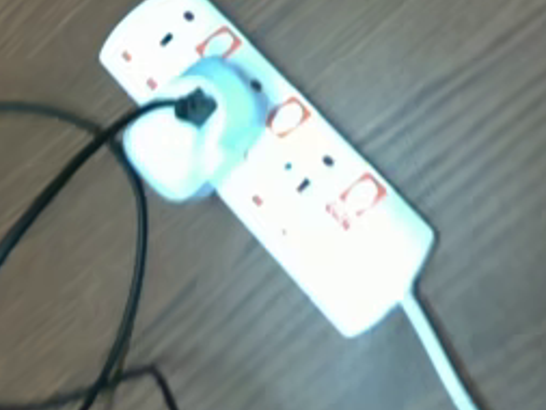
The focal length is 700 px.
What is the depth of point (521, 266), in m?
0.340
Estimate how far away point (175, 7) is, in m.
0.377
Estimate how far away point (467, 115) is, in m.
0.353
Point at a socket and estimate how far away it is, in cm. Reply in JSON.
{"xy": [344, 234], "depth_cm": 34.1}
